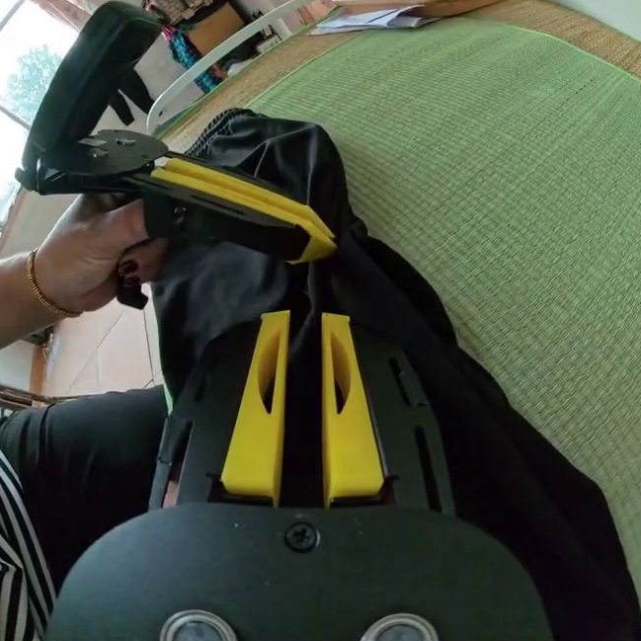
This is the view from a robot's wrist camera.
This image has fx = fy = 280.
Prompt: camera to the point at (92, 256) distance pls
(Unit: cm)
Response: about 12.6cm

Prompt: Quick one: the point at (479, 309) or the point at (520, 394), which is farther out from the camera?
Response: the point at (479, 309)

Prompt: please estimate depth for the point at (270, 158)
(Unit: cm)
Response: about 25.9cm

Prompt: Work out how far the point at (241, 134) is from the camera's viewpoint. (Unit: cm)
Response: about 31.6cm

